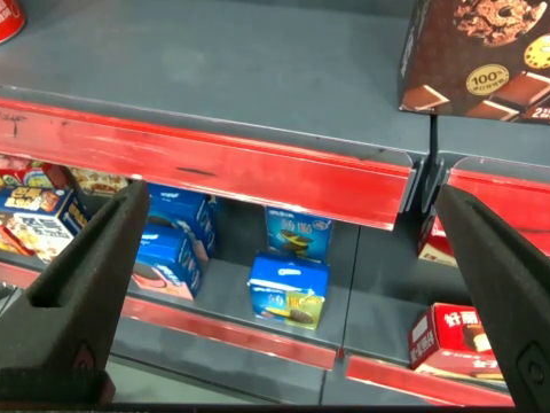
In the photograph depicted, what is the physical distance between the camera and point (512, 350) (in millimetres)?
85

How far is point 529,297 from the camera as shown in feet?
0.261

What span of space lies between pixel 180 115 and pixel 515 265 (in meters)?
0.198

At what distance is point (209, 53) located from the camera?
271 mm

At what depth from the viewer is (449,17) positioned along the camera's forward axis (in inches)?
7.02

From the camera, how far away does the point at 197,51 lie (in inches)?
10.71

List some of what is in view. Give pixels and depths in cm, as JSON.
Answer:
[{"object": "red shelf lip", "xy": [190, 145], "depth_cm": 23.0}]

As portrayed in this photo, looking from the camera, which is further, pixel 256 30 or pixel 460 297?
pixel 460 297

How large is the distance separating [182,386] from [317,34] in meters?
0.982

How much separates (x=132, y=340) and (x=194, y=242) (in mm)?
588

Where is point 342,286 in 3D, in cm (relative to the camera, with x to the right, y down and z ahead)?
(10.5, 12.6, 59.5)

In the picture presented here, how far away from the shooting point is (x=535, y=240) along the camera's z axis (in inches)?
8.30

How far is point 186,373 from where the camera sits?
96.6cm

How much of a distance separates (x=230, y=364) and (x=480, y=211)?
0.923 m

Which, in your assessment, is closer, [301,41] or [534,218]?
[534,218]

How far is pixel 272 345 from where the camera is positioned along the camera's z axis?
0.571m

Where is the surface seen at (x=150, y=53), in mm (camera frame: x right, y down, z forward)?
(-92, -113, 273)

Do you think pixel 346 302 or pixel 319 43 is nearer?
pixel 319 43
